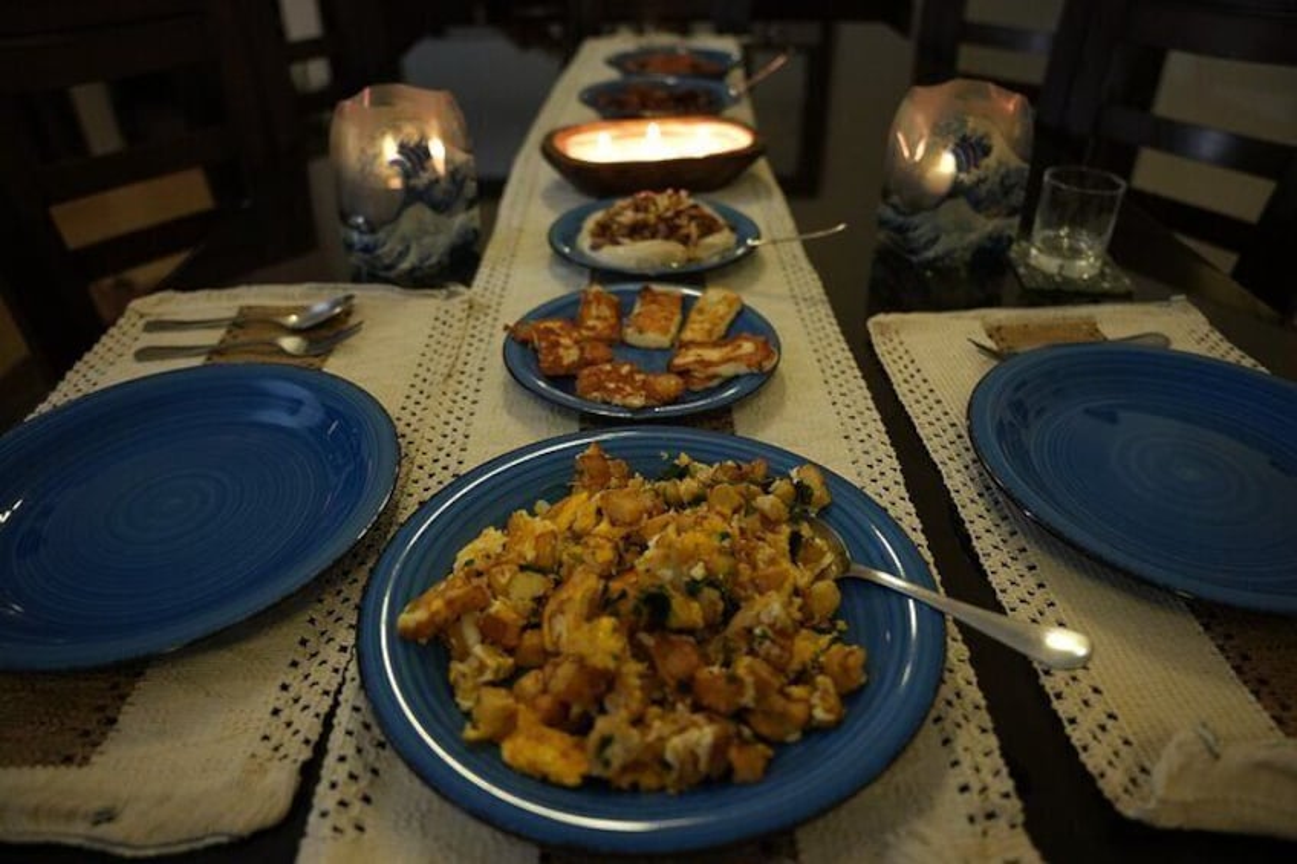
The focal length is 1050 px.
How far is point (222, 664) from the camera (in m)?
0.523
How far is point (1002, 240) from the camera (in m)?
0.877
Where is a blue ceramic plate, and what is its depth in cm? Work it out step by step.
Position in the image: (594, 803)
Edges: (360, 643), (933, 688)
Size in the image = √((933 − 360)² + (688 − 643)²) = 575 px
Actual size ≈ 25.5 cm
Distance = focal length × actual size / size in the image = 1050 × 25.5 / 575 = 46.6 cm
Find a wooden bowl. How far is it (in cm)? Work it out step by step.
Position in the image: (653, 167)
Edges: (546, 159), (763, 152)
Size in the image = √((763 − 546)² + (159 − 152)²) = 217 px
Actual size ≈ 20.8 cm
Distance = focal length × actual size / size in the image = 1050 × 20.8 / 217 = 100.6 cm
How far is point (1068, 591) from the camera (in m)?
0.556
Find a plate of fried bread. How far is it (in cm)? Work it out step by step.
Position in the image: (643, 349)
Edges: (505, 352), (777, 349)
Size in the image = √((777 − 505)² + (352 − 349)²) = 272 px
Actual size ≈ 19.0 cm
Distance = focal length × actual size / size in the image = 1050 × 19.0 / 272 = 73.3 cm
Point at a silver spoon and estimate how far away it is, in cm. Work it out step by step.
Position in the image: (971, 615)
Edges: (806, 520), (1088, 661)
Size in the image = √((1088 − 806)² + (661 − 520)²) = 315 px
Actual size ≈ 15.0 cm
Distance = focal length × actual size / size in the image = 1050 × 15.0 / 315 = 50.0 cm
